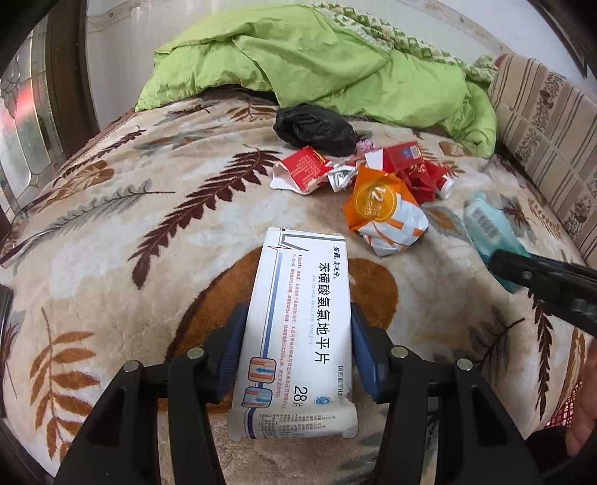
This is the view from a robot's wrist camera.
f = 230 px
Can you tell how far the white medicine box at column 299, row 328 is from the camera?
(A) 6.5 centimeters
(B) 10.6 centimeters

B

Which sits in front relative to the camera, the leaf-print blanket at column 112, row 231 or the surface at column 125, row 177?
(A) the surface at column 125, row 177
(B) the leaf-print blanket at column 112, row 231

B

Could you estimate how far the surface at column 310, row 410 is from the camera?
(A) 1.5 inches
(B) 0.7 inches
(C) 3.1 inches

C

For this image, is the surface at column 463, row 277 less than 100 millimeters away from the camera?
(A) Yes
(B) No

B

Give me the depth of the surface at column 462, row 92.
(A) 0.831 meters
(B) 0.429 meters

B

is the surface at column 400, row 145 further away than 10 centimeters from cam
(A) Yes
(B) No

A

